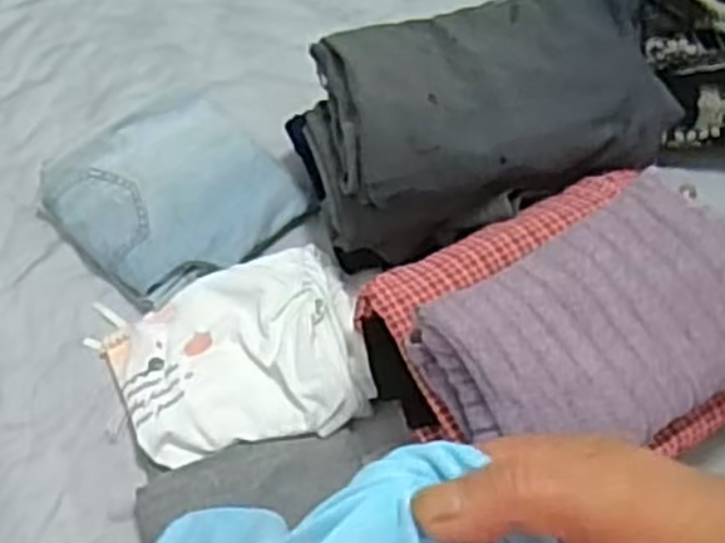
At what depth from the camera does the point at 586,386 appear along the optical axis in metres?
0.645

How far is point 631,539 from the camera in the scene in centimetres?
26.3

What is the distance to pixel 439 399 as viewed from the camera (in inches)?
26.83

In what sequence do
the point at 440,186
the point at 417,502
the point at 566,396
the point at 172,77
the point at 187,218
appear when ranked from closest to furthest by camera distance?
the point at 417,502 < the point at 566,396 < the point at 440,186 < the point at 187,218 < the point at 172,77

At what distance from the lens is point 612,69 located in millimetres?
804

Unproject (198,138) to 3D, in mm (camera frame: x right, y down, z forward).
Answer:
(-157, -127, 910)

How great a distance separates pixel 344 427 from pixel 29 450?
0.856 ft

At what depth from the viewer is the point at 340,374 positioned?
0.755 metres

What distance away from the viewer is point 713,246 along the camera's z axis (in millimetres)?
691

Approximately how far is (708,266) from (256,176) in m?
0.403

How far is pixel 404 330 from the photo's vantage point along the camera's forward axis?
68.9 cm

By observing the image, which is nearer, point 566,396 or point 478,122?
point 566,396

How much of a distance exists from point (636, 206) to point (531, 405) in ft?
0.588

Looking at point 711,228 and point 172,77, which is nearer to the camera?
point 711,228

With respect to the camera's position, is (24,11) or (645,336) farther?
(24,11)

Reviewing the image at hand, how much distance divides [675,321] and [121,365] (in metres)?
0.442

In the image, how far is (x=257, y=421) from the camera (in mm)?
748

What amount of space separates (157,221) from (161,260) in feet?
0.124

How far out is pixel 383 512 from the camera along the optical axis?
0.279 meters

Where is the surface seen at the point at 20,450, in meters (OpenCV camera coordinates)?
(-0.281, 0.148, 0.784)

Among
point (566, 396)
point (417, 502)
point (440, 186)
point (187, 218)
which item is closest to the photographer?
point (417, 502)

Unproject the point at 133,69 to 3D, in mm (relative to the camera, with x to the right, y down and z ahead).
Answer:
(-235, -208, 973)

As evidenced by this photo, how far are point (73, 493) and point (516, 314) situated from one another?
38.0 cm
